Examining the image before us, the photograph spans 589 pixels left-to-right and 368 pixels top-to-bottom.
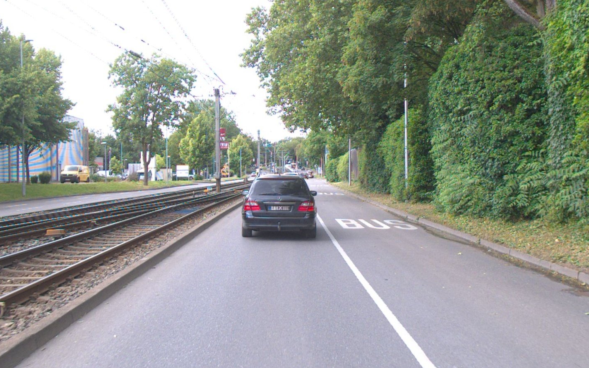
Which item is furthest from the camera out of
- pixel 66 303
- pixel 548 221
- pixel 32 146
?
pixel 32 146

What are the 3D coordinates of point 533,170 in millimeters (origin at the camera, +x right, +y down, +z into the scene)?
(5747, -313, 16190)

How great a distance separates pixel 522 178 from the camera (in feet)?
54.9

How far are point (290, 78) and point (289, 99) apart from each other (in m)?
2.81

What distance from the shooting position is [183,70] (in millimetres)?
76854

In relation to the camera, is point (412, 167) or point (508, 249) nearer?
point (508, 249)

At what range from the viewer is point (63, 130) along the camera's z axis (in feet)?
191

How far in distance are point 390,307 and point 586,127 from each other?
17.9 feet

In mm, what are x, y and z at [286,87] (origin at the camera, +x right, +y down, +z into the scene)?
(-458, -5074, 36680)

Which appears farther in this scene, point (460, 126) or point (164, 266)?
point (460, 126)

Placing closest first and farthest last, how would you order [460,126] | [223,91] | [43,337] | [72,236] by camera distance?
[43,337] → [72,236] → [460,126] → [223,91]

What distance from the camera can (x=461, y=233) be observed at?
17.0 meters

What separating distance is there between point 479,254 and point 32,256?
27.1 ft

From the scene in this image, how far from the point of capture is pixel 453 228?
17925 mm

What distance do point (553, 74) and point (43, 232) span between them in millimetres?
12153

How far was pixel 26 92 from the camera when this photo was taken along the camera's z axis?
47.8m

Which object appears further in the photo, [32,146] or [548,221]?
[32,146]

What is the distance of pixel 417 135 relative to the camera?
28.9m

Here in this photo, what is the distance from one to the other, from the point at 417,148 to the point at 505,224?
41.6 ft

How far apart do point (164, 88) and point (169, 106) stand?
2.53 meters

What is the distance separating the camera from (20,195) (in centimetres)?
4954

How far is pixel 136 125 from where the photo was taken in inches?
2878

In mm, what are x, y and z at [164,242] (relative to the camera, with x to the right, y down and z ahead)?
(-2661, 1140, 13617)
